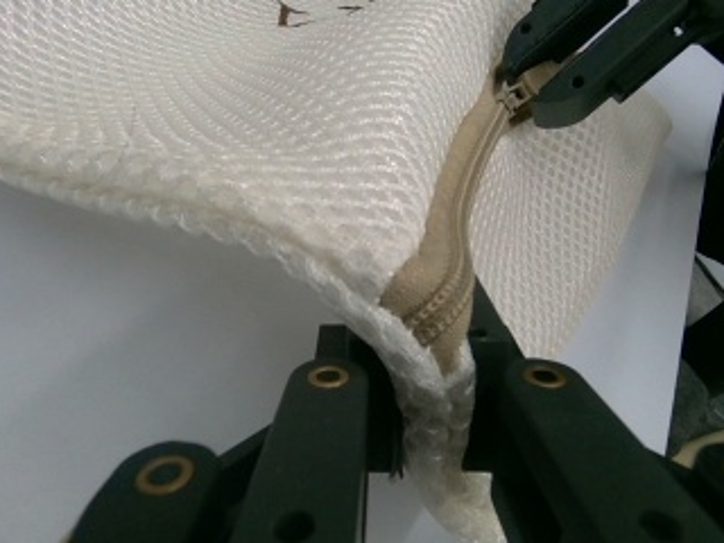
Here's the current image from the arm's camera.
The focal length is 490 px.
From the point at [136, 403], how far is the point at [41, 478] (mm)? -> 19 millimeters
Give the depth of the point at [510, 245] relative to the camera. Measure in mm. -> 159 millimeters
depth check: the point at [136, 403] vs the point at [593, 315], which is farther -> the point at [593, 315]
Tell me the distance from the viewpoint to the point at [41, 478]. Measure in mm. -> 81 millimeters
